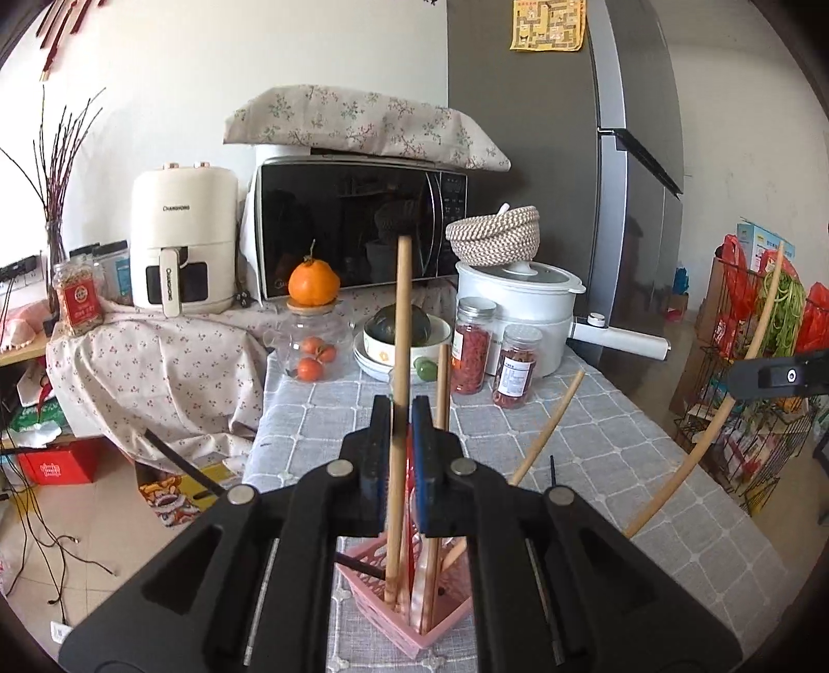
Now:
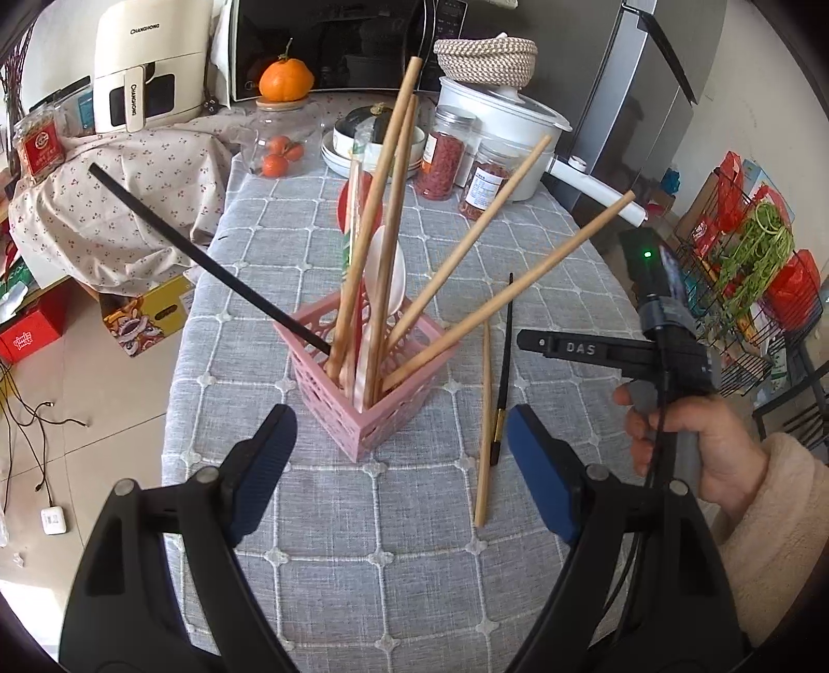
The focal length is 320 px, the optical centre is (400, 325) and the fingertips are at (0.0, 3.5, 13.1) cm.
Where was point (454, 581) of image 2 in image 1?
out of view
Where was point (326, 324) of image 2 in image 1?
[380, 554]
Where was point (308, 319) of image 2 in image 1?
[363, 554]
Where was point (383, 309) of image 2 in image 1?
[435, 545]
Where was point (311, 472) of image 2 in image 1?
[369, 668]
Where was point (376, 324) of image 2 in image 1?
[429, 557]
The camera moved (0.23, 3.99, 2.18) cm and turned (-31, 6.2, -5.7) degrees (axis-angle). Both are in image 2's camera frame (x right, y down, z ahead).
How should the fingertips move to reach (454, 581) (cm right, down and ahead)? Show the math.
In image 1: out of view, so can't triangulate
Estimated depth: about 17.0 cm
Right of the camera: about 3.8 cm
Down from the camera: about 18.1 cm
From the fingertips = (right, down, depth) - fingertips = (3.8, 18.1, 17.0) - (0.0, 3.5, 13.1) = (3.8, 14.6, 3.9) cm
Is that point where the fingertips would close? no
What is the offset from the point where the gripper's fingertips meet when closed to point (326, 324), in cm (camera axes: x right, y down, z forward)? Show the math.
In image 1: (380, 554)
Lens distortion: too large to triangulate
Estimated depth: about 19.4 cm
Right of the camera = (x - centre x) * depth / focal length = (326 - 400) * 19.4 / 320 = -4.5 cm
Down from the camera = (y - centre y) * depth / focal length = (324 - 325) * 19.4 / 320 = -0.1 cm
From the fingertips = (right, down, depth) - fingertips = (-4.5, -0.1, 19.4) - (0.0, 3.5, 13.1) = (-4.5, -3.6, 6.3) cm
Is that point where the fingertips would close? no
